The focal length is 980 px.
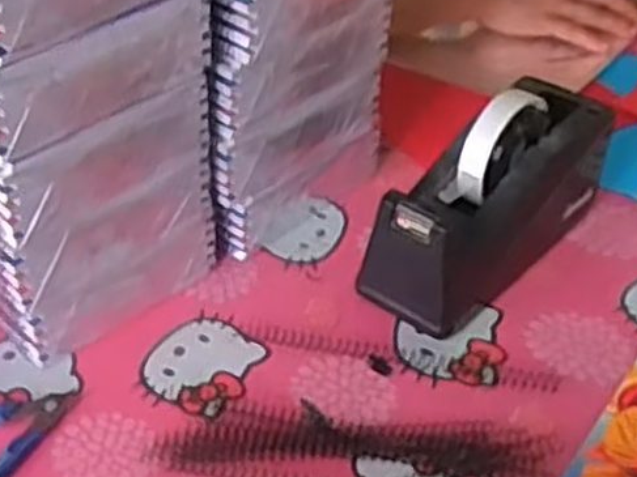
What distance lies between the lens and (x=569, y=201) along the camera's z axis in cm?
73.6

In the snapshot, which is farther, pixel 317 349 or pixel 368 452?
pixel 317 349

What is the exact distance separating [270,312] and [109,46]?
233 mm

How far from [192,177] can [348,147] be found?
0.160m

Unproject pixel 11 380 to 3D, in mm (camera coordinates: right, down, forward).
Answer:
(-205, 96, 635)

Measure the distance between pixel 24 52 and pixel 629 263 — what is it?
46.5cm

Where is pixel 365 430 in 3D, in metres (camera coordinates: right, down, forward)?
(0.029, 0.119, 0.608)

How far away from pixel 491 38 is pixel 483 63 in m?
0.030

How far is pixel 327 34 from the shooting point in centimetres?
67.6

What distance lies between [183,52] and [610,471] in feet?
1.136

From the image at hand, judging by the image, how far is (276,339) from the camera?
0.671m

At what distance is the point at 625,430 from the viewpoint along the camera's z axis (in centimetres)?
59.1

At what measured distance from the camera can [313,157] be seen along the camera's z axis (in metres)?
0.742

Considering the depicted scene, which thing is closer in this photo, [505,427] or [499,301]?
[505,427]

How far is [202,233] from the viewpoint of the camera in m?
0.697

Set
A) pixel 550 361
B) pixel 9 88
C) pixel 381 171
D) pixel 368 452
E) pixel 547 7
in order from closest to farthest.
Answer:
pixel 9 88 → pixel 368 452 → pixel 550 361 → pixel 381 171 → pixel 547 7

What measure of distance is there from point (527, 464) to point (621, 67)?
0.497 meters

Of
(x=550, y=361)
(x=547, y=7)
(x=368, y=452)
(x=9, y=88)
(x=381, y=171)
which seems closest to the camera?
(x=9, y=88)

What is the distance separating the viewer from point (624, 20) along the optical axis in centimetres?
100.6

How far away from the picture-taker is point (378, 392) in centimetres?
63.5

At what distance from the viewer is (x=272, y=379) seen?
0.642 meters

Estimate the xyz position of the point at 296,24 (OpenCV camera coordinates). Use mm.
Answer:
(-15, -138, 637)
